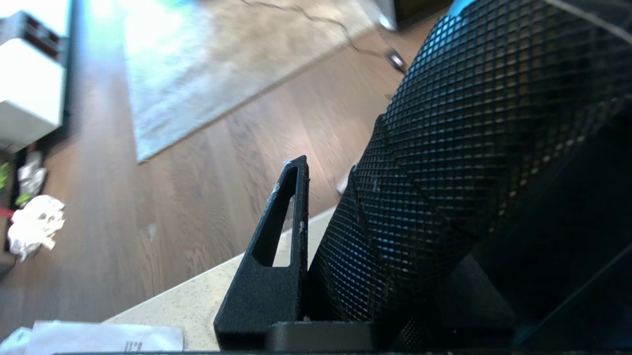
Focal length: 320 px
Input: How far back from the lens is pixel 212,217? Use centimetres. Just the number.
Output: 160.3
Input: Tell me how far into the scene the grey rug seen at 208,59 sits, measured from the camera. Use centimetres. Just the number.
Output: 207.6
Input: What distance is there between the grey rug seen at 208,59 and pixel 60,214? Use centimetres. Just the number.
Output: 136.5
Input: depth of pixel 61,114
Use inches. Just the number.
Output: 89.0
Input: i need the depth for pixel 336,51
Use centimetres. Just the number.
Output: 170.8
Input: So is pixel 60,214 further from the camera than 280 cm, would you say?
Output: no
